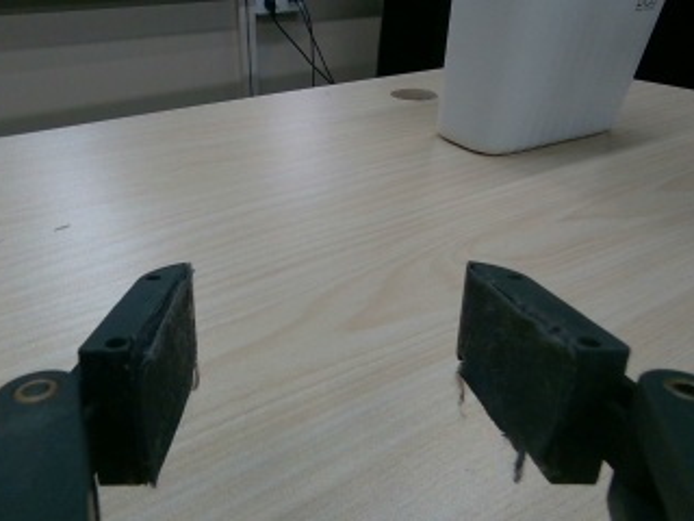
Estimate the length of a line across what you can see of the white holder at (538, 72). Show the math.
Physical span ≈ 14.1 cm
Opposite edges: (443, 77), (632, 77)
Span in the image = 632 − 443 = 189 px
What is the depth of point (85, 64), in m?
1.381
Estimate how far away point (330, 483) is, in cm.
13.5
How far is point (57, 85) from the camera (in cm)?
137.7
